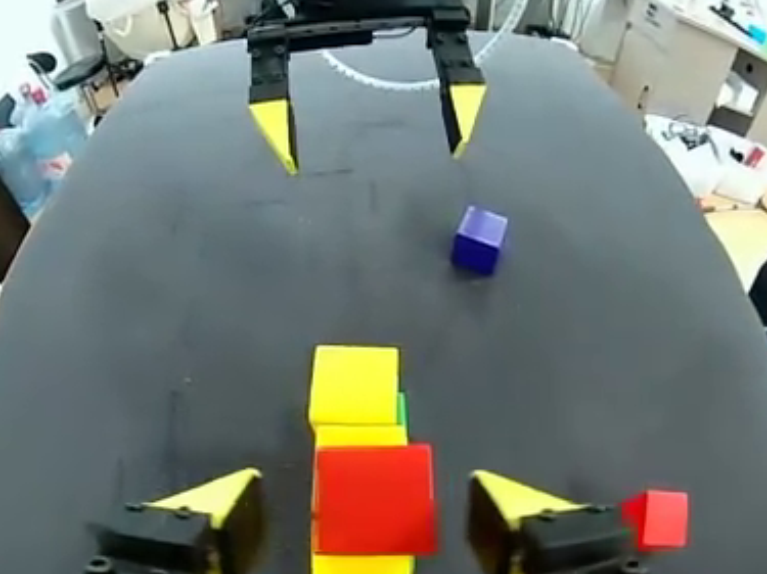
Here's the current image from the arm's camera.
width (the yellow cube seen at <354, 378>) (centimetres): 3.1
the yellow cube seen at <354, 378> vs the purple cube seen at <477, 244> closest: yellow cube
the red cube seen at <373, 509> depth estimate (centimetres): 10.6
